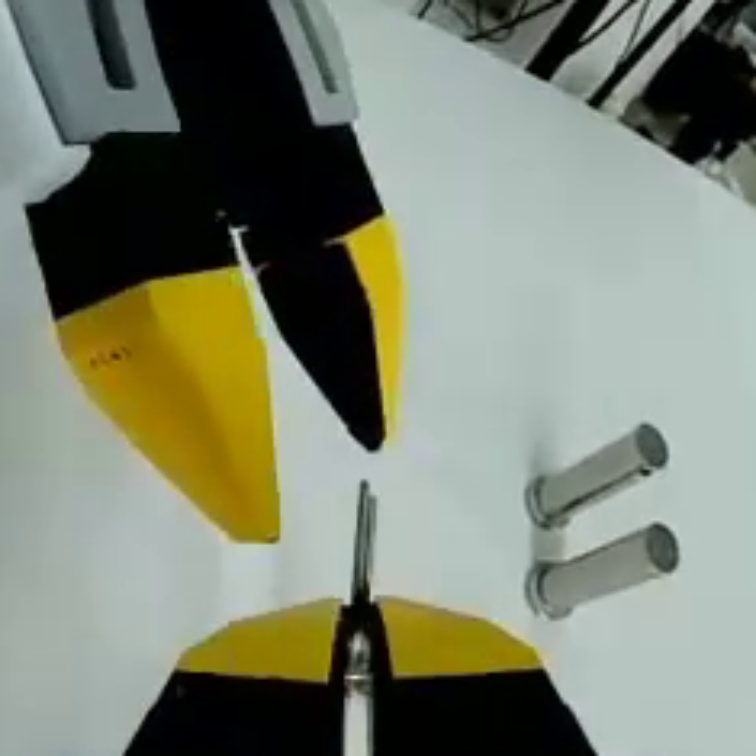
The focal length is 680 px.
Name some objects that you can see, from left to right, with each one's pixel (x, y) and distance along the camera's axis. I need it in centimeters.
- metal cylinder: [638, 451], 22.7 cm
- metal cylinder: [651, 551], 20.2 cm

